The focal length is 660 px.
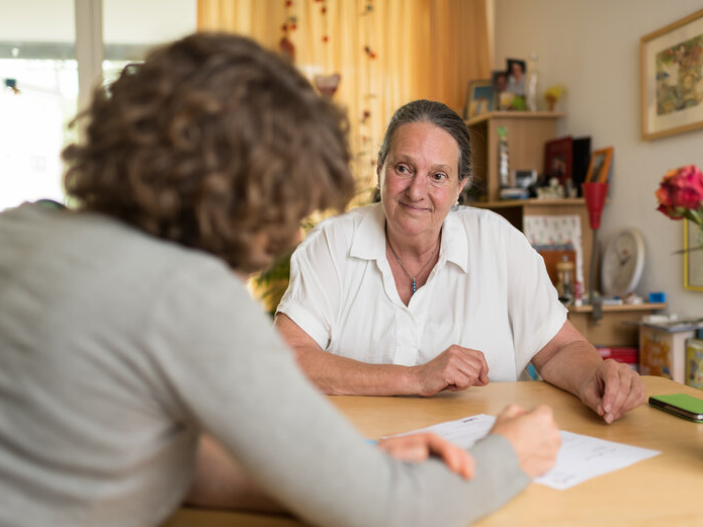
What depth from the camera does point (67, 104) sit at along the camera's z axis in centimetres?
363

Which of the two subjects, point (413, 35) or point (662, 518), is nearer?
point (662, 518)

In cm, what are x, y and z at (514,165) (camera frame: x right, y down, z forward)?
(89, -54, 362)

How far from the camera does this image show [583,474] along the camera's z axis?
92 cm

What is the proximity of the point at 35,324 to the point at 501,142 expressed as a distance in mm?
3223

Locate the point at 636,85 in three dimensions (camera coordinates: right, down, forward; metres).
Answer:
(1.30, -0.81, 3.00)

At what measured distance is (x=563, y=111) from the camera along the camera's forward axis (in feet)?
11.9

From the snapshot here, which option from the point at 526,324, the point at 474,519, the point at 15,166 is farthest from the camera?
the point at 15,166

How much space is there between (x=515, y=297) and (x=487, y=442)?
0.97 m

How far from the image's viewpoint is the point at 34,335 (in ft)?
1.89

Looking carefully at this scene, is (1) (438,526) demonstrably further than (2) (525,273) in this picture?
No

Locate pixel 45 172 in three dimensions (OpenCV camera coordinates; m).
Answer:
(-1.65, -0.49, 3.60)

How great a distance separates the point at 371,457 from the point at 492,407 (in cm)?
70

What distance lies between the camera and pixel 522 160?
363 centimetres

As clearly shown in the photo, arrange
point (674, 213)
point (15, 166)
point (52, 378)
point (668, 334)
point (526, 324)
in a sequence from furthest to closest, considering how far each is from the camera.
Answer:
point (15, 166), point (668, 334), point (526, 324), point (674, 213), point (52, 378)

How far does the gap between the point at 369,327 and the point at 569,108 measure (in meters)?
2.40

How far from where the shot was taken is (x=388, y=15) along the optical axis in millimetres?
4382

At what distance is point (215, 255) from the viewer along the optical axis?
679 mm

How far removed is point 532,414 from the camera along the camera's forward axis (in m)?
0.87

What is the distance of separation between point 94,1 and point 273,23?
1.11 m

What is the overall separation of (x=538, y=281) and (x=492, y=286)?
120 mm

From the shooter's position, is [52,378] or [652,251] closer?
[52,378]

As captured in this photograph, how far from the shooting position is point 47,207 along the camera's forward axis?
76 centimetres
